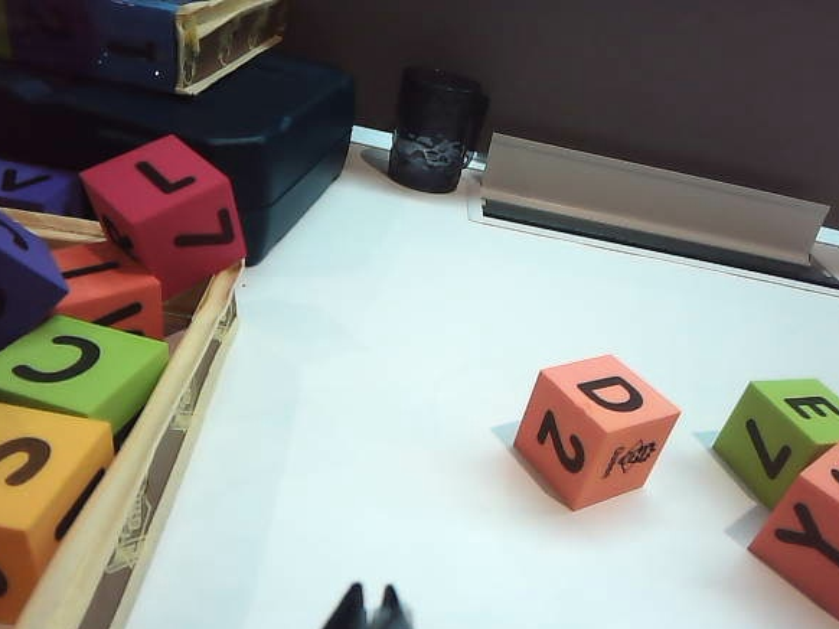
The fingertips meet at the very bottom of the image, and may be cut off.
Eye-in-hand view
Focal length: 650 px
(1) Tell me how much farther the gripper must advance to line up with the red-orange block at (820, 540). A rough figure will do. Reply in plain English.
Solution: Approx. 0.15 m.
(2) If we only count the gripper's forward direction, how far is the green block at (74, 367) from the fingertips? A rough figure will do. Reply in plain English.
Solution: Estimated 0.15 m.
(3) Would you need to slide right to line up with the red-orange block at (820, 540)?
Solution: Yes.
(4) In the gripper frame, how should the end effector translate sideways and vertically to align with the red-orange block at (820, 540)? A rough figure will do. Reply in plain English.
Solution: The gripper should go 0.18 m to the right and 0.14 m down.
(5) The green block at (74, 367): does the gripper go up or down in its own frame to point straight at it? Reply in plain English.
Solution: To aim directly at the green block at (74, 367), the end effector must shift, in its own frame, down.
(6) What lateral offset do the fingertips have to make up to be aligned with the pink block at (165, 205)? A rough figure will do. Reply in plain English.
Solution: Close to 0.12 m to the left.
